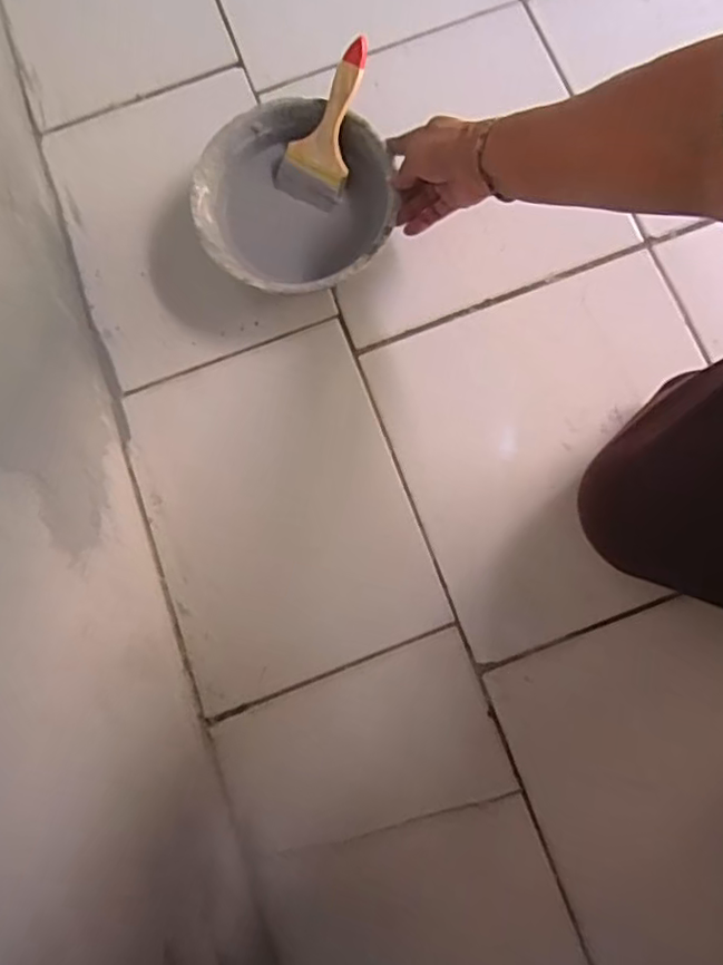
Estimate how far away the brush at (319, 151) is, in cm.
66.5
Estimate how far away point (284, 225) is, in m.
0.637
